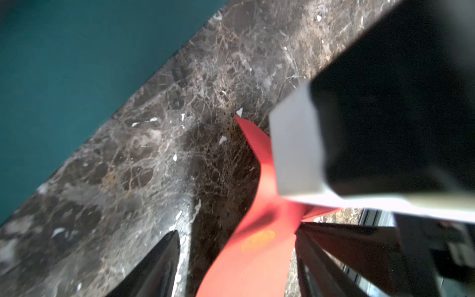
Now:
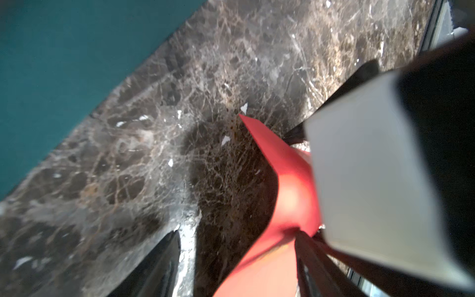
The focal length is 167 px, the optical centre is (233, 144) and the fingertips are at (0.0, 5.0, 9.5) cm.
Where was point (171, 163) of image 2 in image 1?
[175, 158]
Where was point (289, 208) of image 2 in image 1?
[271, 194]
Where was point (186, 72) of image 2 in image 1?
[189, 81]
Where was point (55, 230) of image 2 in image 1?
[82, 208]
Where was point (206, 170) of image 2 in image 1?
[205, 165]
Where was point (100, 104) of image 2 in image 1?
[119, 108]
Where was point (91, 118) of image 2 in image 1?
[112, 119]
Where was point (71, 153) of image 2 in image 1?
[96, 147]
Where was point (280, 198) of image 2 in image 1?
[262, 182]
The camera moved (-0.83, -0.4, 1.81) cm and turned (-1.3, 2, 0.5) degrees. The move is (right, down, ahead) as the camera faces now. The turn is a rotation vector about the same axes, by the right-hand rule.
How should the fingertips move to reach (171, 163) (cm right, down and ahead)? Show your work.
Match in image 1: (175, 158)
Lens distortion: small
Corrected for the turn = (175, 158) rotated by (1.3, -2, -0.5) degrees = (169, 155)
Parallax in y = 155 - 163 = -8 px, too small to triangulate
Depth ≈ 10.6 cm
Right of the camera = (x - centre x) * depth / focal length = (171 - 233) * 10.6 / 167 = -3.9 cm
Down from the camera = (y - centre y) * depth / focal length = (163 - 144) * 10.6 / 167 = 1.2 cm
From the fingertips = (right, down, depth) - fingertips = (-3.9, 1.2, 10.6) - (0.0, 5.0, 9.5) = (-3.9, -3.8, 1.1) cm
Would the fingertips close on that exact spot? no
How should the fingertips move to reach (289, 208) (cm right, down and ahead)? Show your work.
Match in image 1: (271, 194)
Lens distortion: small
Corrected for the turn = (271, 194) rotated by (1.3, -2, -0.5) degrees = (265, 189)
Parallax in x = 265 - 289 = -24 px
Pixels from centre = 265 - 233 = 32 px
Depth = (focal length * move right - pixels from centre * move ahead) / parallax = (167 * (-0.83) - 32 * 1.81) / (-24) = (-138.61 - 57.92) / (-24) = -196.53 / (-24) = 8.2 cm
Right of the camera ≈ 2.8 cm
Down from the camera ≈ 3.0 cm
From the fingertips = (right, down, depth) - fingertips = (2.8, 3.0, 8.2) - (0.0, 5.0, 9.5) = (2.8, -2.0, -1.3) cm
Would the fingertips close on that exact spot? no
